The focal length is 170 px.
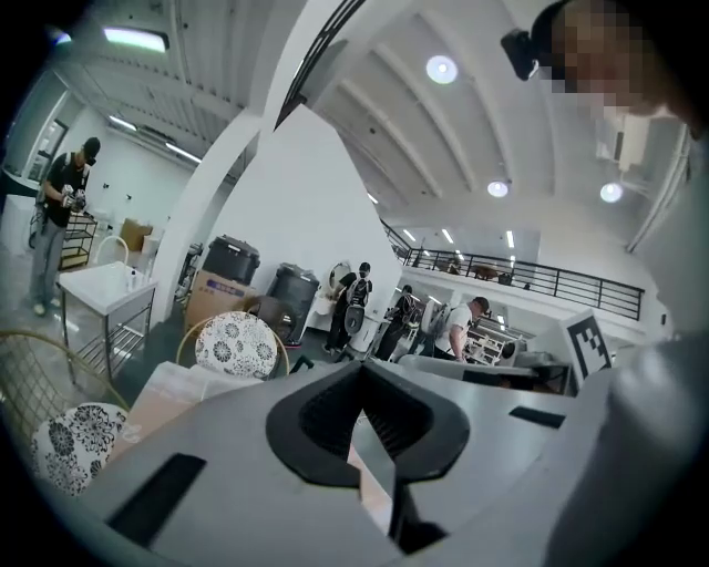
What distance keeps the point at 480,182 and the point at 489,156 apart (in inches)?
39.85

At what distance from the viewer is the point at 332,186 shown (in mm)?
2582

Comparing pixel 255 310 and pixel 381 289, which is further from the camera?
pixel 381 289

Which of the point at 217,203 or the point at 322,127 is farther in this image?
the point at 217,203

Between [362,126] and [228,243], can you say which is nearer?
[228,243]

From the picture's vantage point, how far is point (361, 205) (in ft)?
9.96

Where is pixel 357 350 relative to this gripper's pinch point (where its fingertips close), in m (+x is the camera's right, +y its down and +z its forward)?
(-0.010, 1.322, 3.076)

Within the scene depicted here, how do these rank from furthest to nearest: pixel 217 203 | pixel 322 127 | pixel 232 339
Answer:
pixel 217 203
pixel 322 127
pixel 232 339

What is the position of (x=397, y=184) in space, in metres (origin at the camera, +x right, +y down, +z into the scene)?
(1.585, -3.879, 6.056)

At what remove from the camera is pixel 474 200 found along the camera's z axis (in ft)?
15.35

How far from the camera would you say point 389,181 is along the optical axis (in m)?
5.98

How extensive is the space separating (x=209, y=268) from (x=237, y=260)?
0.30 meters

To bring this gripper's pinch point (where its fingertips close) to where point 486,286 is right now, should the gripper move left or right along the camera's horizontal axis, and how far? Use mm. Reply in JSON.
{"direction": "right", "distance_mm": 3450}

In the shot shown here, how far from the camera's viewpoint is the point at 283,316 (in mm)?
1593

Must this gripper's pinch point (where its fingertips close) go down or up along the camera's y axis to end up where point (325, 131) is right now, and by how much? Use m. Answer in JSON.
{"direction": "up", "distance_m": 2.613}

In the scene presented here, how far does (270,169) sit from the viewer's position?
77.45 inches

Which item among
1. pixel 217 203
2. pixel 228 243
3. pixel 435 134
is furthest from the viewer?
pixel 435 134

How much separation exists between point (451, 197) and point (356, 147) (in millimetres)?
3825

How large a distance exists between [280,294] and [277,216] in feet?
3.77

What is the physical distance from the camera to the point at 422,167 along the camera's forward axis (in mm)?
4722

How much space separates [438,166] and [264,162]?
17.100 ft

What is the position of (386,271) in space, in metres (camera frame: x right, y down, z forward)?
(0.667, -0.222, 3.850)

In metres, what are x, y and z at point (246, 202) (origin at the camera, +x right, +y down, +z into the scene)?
(-1.494, -1.072, 1.898)

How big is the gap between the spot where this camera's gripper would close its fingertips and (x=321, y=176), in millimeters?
2963

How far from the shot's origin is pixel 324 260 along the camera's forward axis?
9.040ft

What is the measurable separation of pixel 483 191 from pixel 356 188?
15.183 feet

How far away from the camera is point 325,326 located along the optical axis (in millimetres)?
2934
